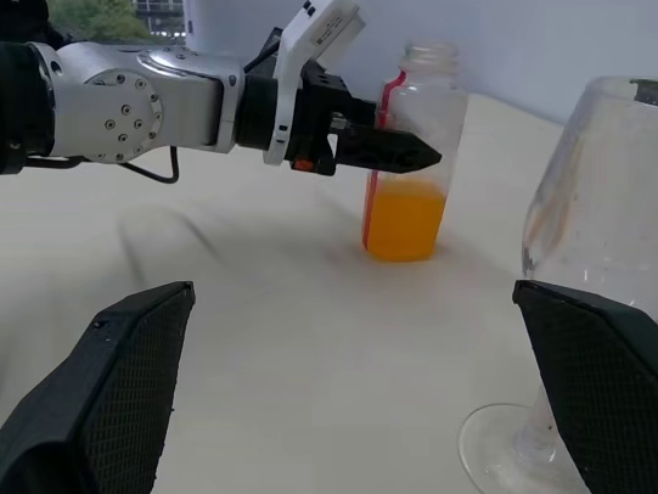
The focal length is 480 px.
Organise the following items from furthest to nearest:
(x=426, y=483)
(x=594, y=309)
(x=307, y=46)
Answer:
1. (x=307, y=46)
2. (x=426, y=483)
3. (x=594, y=309)

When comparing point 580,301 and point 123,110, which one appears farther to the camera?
point 123,110

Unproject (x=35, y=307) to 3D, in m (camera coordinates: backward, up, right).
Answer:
(-0.306, -0.040, -0.194)

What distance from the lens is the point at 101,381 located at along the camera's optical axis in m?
0.061

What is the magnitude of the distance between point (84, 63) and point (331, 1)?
14.4cm

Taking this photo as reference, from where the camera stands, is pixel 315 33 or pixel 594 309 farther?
pixel 315 33

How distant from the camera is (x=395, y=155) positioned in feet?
1.078

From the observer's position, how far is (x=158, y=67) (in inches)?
10.98

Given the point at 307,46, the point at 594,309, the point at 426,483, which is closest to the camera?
the point at 594,309

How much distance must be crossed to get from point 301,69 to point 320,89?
17mm

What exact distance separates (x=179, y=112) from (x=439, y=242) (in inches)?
9.36

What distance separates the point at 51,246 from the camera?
0.367 m

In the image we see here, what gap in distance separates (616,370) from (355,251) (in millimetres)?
322

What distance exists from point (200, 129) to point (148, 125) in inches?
1.38

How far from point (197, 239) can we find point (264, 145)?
11.2 cm

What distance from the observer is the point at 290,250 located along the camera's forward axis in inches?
15.23

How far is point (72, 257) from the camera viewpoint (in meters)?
0.358

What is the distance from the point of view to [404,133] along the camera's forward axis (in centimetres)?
32.6

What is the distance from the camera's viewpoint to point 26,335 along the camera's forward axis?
28.4 centimetres

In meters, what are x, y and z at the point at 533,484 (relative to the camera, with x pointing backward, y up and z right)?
(-0.227, -0.112, 0.096)

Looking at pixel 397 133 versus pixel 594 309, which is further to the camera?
pixel 397 133

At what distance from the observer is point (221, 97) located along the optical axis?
301mm

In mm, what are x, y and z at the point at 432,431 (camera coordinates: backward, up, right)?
(-248, -95, 53)
